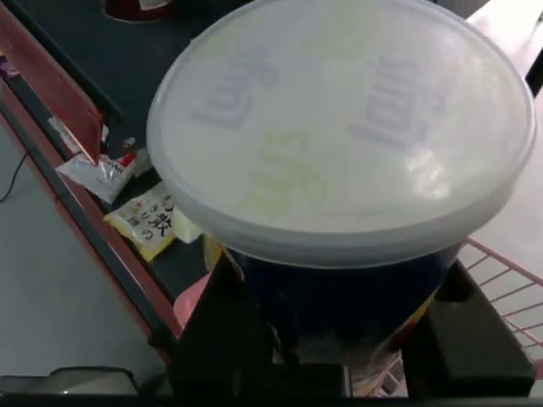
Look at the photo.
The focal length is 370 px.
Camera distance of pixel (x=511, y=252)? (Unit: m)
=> 1.346m
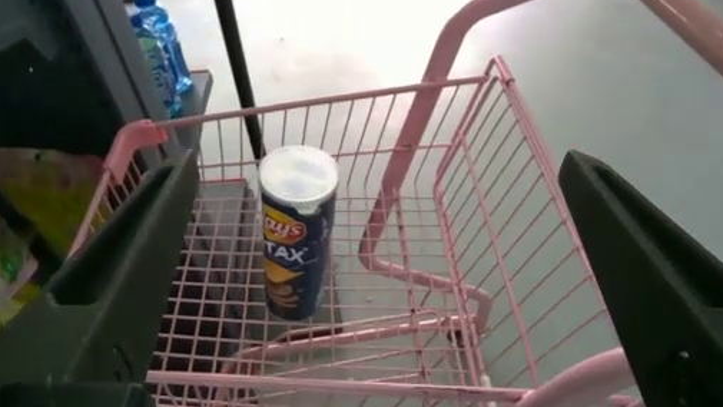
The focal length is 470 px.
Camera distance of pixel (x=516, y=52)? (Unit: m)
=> 1.961m
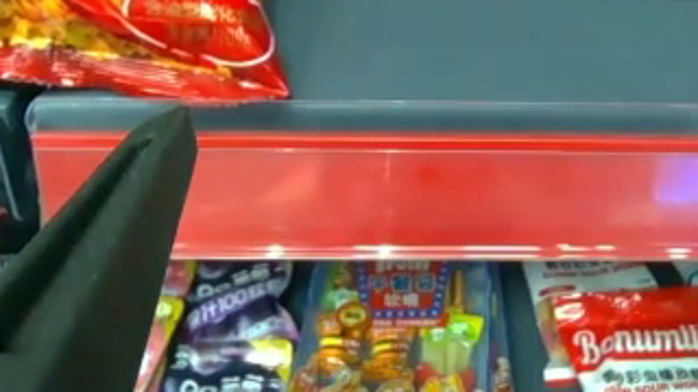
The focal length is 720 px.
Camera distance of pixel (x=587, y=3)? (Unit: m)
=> 0.244m
